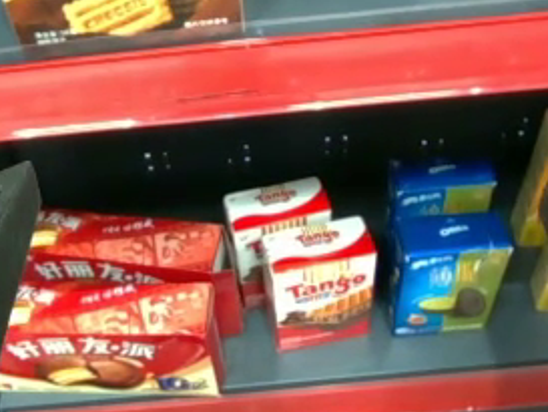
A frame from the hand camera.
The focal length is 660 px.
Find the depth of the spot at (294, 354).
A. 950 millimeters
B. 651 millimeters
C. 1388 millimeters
B.

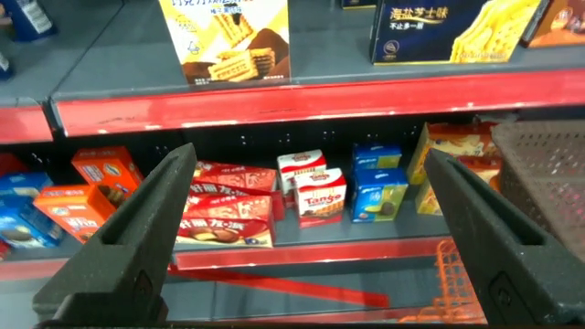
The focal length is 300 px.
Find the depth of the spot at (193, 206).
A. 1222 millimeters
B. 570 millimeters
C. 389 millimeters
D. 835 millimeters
B.

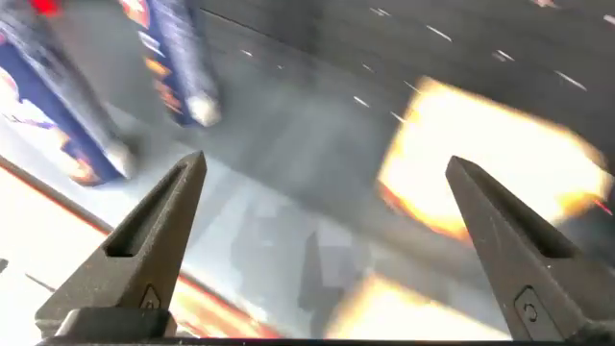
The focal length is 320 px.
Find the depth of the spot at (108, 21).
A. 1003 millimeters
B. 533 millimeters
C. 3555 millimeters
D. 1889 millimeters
B.

